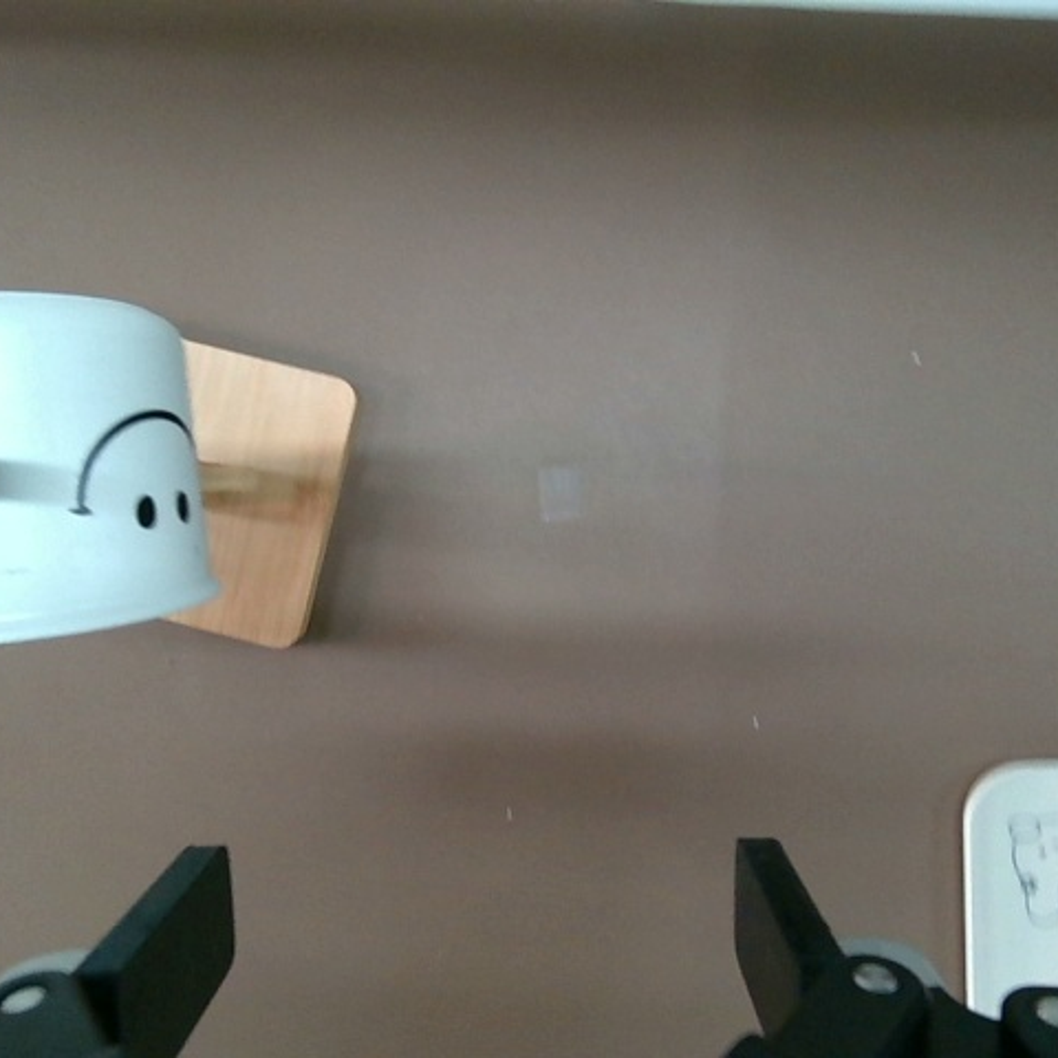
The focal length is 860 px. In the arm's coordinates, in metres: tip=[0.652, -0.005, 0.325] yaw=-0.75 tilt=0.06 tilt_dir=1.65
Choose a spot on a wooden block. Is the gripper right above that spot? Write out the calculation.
Wooden block: at (278, 419)
Spot straight below the gripper: (551, 618)
Error right in the image ≈ -0.154 m
Error up in the image ≈ 0.118 m
Image right, in the arm's axes = (cos(yaw), sin(yaw)) = (cos(-0.75), sin(-0.75)) = (0.732, -0.682)
Image up, in the arm's axes = (-sin(yaw), cos(yaw)) = (0.682, 0.732)
Move = error right × image right + error up × image up = -0.154 × (0.732, -0.682) + 0.118 × (0.682, 0.732) = (-0.032, 0.191) m
Target = tip + move = (0.652, -0.005) + (-0.032, 0.191) = (0.620, 0.186) m
Length of the move = √((-0.032)² + 0.191²) = 0.194 m
Lined up (within 0.02 m)? 0.194 ≥ 0.02, so no
